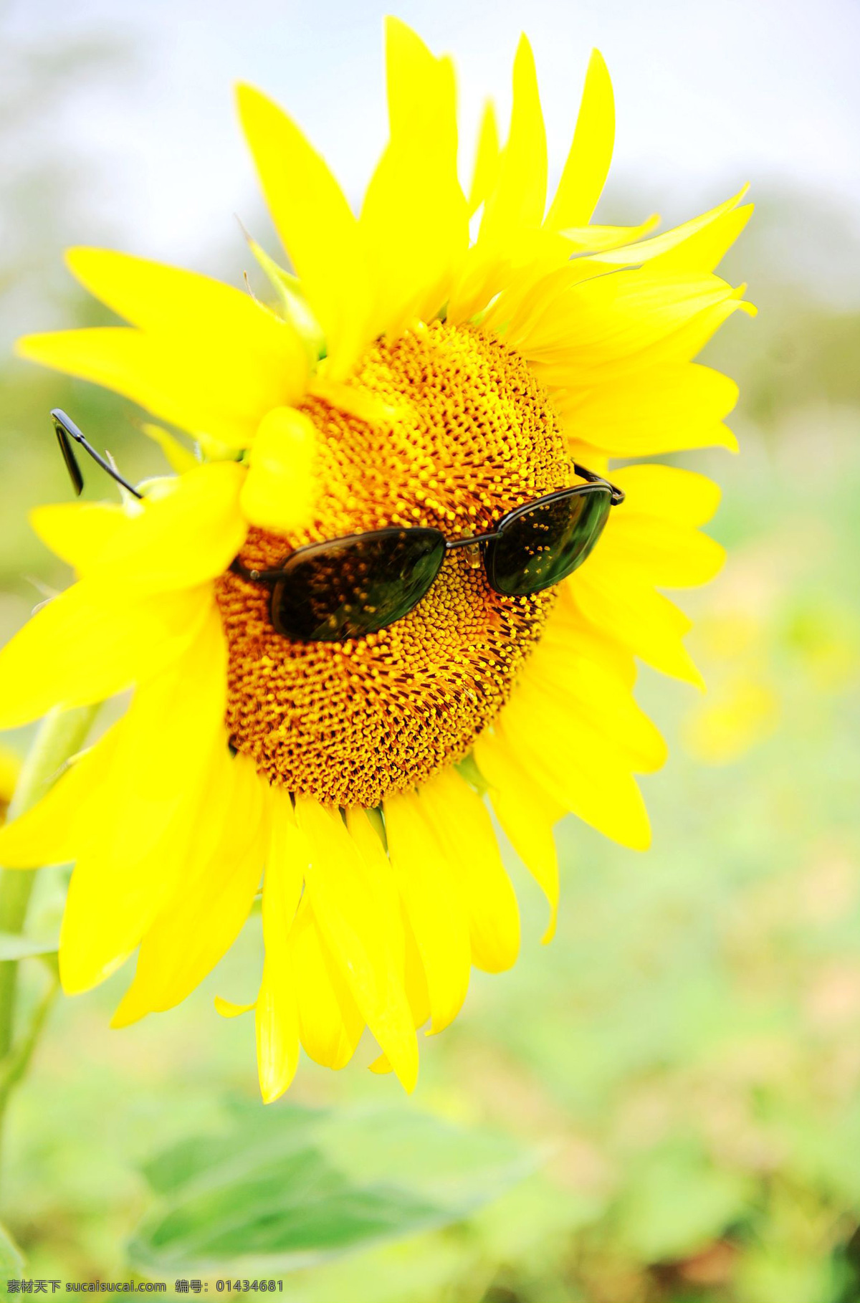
How much further away from here is the green leaf at (313, 1187) than the sunglasses at (407, 558)? (in metres) A rough figure will do.
=> 0.20 m
Relative to the camera, is the yellow petal at (149, 810) nearer than the brown flower disc at (460, 631)? (Y/N)
=> Y
Farther one, pixel (584, 271) or pixel (531, 826)?
=> pixel (531, 826)
Checking: how far is the sunglasses at (407, 558) from the brown flower disc at (460, 631)? (in metres) A rough figure will do.
=> 0.07 m
pixel (264, 484) vs pixel (383, 512), which is further away
=> pixel (383, 512)
Find the depth of the dark sunglass lens at (355, 584). (in metres) A rough figure will do.
=> 0.40 m
In three-dimensional space, how far apart are the yellow petal at (149, 810) and the green leaf at (313, 1187)? (in metres) A rough figure will do.
=> 0.32 m
